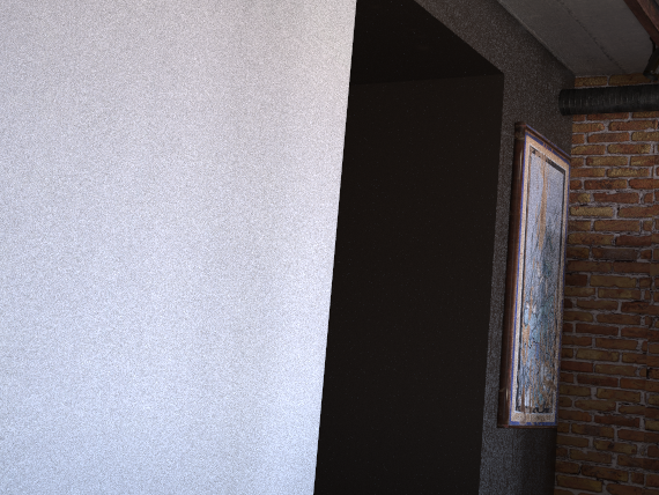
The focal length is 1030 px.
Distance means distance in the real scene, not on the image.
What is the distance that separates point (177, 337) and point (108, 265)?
1.15 feet

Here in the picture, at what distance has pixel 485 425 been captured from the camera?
4793 millimetres

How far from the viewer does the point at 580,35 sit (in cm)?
526

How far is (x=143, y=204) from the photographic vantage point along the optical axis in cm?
264

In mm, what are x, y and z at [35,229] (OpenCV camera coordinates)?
(-673, -40, 2301)

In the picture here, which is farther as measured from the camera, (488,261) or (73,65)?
(488,261)

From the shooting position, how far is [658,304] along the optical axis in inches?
220

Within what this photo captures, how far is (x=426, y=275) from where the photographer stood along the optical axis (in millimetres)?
5008

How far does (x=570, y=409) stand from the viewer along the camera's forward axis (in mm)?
5719

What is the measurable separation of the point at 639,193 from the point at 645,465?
1421mm

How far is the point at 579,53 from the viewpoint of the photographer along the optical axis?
5.55 m

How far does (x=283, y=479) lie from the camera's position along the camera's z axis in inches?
129

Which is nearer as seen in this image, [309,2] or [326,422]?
[309,2]

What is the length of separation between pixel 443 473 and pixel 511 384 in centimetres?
53

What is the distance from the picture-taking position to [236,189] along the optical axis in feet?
9.87

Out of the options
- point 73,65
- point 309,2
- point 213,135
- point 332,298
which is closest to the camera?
point 73,65

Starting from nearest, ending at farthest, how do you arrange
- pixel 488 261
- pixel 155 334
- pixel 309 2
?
pixel 155 334 → pixel 309 2 → pixel 488 261

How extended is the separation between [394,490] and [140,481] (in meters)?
2.46

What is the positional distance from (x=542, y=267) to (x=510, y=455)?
95cm

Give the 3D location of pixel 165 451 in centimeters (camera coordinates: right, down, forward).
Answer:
(-44, 55, 275)

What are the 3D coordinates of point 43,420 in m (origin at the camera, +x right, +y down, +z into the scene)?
(-0.66, 0.40, 2.35)

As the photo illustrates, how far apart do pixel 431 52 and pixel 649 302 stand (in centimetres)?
190
